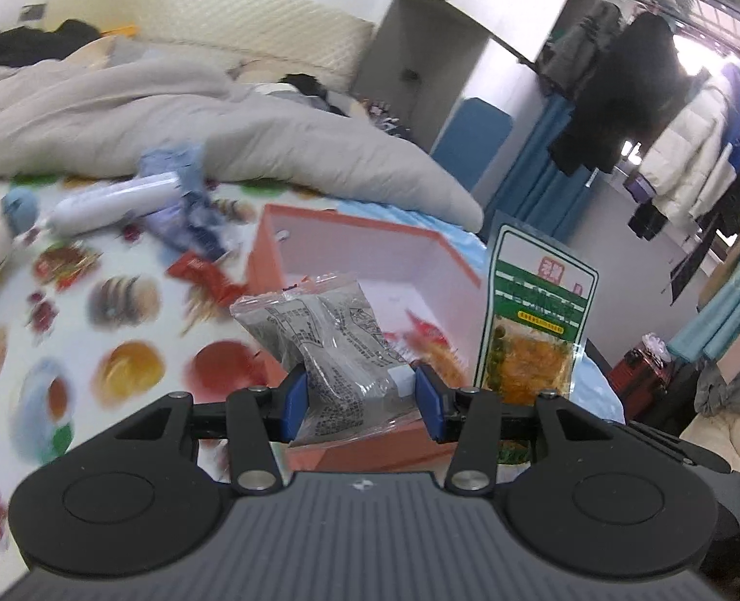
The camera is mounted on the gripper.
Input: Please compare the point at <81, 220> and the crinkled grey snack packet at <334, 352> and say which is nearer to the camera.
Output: the crinkled grey snack packet at <334, 352>
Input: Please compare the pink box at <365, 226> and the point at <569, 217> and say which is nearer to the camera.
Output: the pink box at <365, 226>
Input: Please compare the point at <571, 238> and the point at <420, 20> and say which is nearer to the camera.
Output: the point at <420, 20>
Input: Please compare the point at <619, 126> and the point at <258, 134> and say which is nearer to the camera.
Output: the point at <258, 134>
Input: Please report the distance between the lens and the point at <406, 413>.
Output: 5.8 inches
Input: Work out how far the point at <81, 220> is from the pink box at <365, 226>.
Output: 17.4 inches
